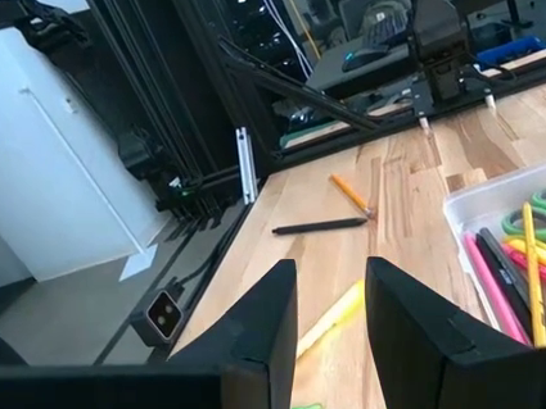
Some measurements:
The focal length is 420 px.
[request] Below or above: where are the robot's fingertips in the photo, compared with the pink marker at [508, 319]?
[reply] above
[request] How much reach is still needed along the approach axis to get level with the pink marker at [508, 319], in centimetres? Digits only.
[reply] 15.0
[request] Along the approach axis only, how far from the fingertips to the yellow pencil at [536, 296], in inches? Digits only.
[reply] 6.0
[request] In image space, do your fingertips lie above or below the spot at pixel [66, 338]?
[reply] above
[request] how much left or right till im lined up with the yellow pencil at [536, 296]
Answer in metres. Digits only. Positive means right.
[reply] 0.161
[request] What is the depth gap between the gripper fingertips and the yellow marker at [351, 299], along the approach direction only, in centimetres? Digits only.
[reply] 24.0
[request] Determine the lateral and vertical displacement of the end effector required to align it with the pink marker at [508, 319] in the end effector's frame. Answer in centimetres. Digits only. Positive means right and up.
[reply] [14.3, -12.5]
